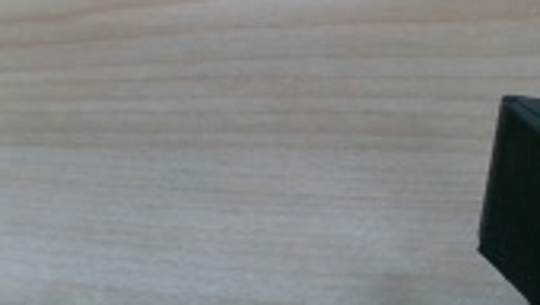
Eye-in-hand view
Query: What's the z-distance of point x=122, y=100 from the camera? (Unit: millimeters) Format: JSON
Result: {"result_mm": 138}
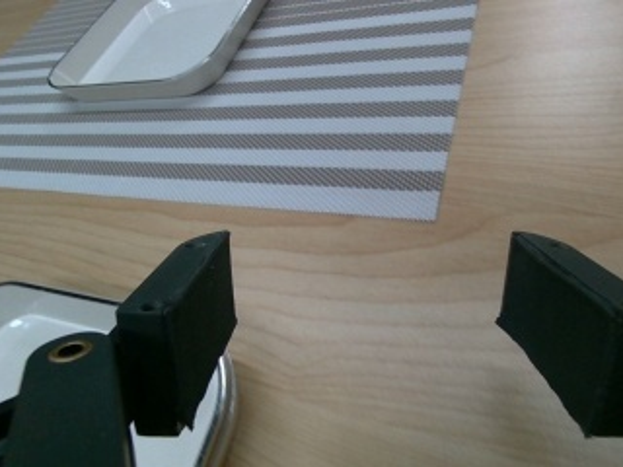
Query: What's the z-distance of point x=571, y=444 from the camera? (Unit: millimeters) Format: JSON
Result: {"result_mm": 114}
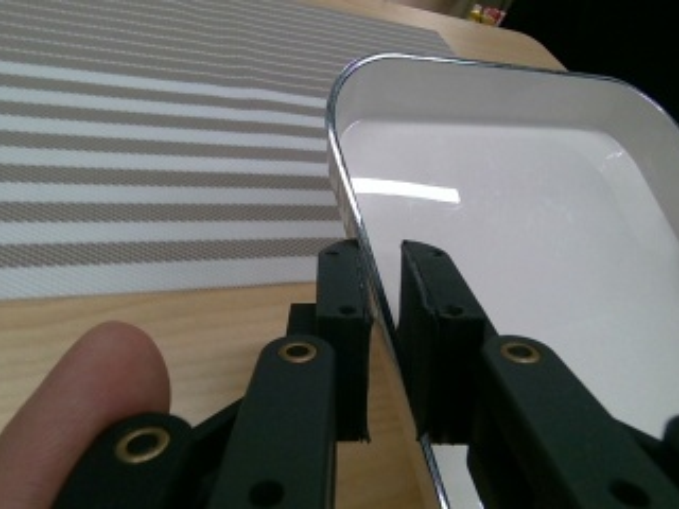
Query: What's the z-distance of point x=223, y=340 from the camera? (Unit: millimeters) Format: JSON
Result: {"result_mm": 180}
